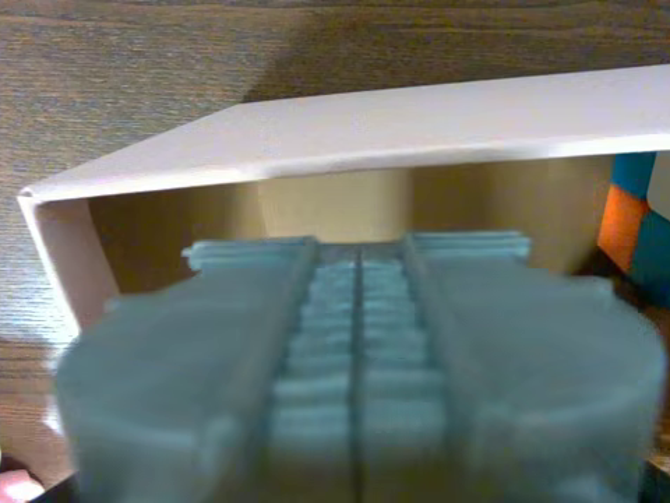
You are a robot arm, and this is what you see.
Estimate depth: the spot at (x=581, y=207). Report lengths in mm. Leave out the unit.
157
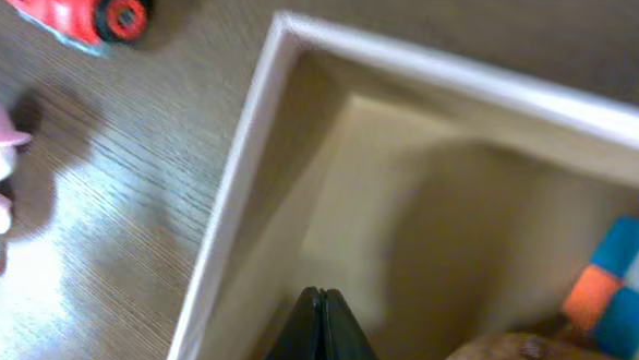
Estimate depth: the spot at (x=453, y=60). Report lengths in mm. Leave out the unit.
169
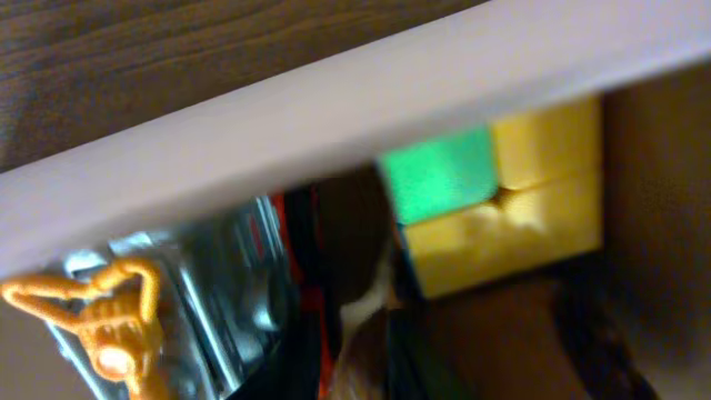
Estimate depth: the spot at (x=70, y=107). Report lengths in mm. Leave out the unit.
120
